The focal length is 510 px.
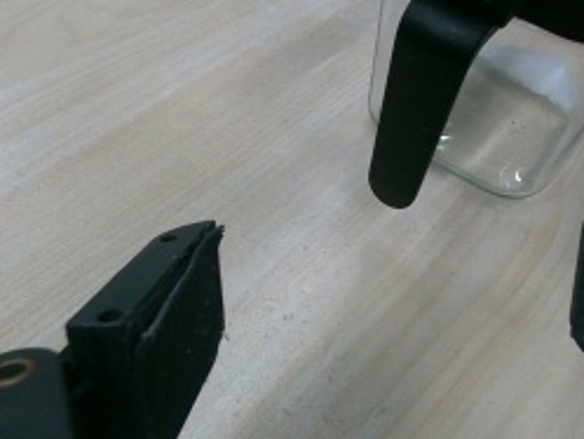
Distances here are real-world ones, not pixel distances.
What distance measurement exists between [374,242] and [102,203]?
0.087 meters

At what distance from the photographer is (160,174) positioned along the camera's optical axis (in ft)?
0.580

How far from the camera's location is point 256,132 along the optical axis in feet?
0.616

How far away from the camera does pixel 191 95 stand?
19.8cm

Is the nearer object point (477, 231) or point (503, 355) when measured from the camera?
point (503, 355)

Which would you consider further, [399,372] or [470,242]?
[470,242]

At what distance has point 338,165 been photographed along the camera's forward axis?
179 millimetres

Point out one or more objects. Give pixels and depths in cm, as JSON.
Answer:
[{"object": "black latch", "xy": [420, 97], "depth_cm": 11.7}]

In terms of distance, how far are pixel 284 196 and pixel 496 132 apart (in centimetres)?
7.1

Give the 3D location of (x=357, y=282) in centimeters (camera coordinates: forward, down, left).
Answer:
(15.3, 1.9, -2.0)

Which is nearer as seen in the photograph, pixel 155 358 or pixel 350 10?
pixel 155 358

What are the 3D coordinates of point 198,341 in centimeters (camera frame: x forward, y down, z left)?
(8.8, 2.0, 1.5)

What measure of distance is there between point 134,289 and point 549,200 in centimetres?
14.9

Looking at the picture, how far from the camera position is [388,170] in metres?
0.137

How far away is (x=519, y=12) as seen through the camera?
109 millimetres

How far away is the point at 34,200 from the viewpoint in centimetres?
17.1

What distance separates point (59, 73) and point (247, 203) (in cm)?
9.5

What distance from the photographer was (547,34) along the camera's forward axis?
117 millimetres
